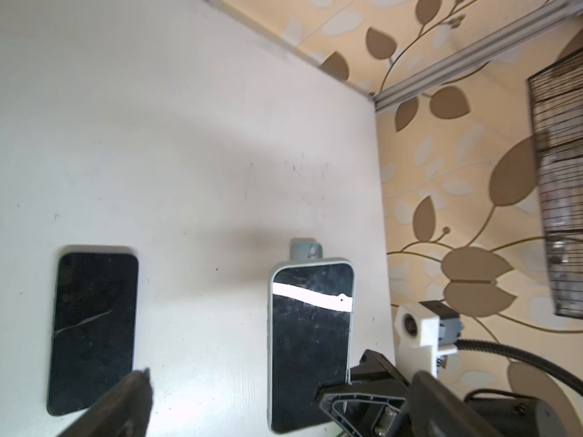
Query: how long is the thing, the phone located at column 311, row 288
I need it in m. Just the number.
Result: 0.156
